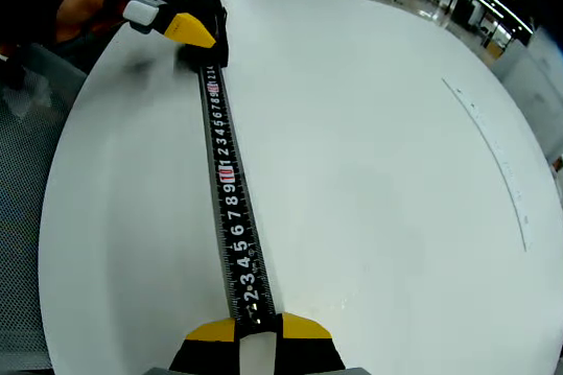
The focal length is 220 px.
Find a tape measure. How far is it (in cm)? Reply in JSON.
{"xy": [247, 280], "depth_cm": 11.0}
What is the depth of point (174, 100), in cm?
18.6
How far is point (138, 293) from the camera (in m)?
0.130
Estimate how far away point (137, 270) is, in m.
0.136
